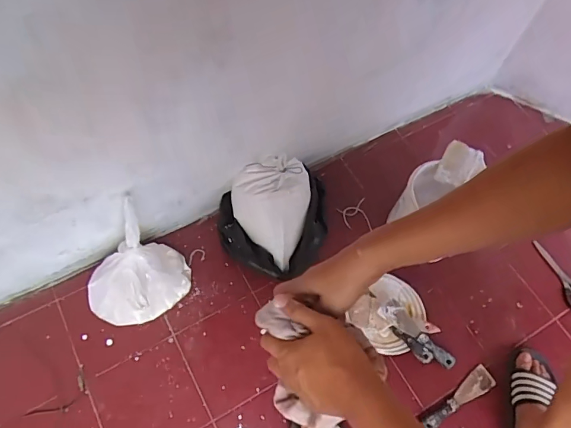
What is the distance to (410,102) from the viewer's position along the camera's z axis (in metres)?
1.211

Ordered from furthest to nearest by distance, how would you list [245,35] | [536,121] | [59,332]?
[536,121] > [59,332] > [245,35]

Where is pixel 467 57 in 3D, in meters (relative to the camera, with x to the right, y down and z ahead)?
(0.494, -0.426, 1.177)

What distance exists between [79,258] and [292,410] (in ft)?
2.124

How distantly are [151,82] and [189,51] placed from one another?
7.8 cm

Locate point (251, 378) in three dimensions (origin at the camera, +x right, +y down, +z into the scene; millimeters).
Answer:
(-75, 358, 934)

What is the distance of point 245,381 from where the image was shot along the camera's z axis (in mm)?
932

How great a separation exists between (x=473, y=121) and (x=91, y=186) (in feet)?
3.619

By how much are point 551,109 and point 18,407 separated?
1.634m

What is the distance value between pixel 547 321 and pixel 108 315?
1.034 m

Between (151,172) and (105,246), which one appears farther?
(105,246)

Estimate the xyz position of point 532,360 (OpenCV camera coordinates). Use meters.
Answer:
(0.551, 0.326, 0.970)

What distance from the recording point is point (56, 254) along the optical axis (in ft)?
3.068

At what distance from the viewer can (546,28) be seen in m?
1.223

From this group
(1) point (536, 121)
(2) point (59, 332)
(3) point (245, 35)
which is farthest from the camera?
(1) point (536, 121)

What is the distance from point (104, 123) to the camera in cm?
69.9

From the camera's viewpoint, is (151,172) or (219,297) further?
(219,297)

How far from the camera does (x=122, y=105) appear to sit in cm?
67.8

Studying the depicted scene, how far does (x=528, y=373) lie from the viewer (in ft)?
3.131

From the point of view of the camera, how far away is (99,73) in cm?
60.2

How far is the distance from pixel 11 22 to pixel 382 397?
56.2 centimetres

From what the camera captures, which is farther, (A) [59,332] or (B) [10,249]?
(A) [59,332]

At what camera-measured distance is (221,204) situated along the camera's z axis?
1.104 m
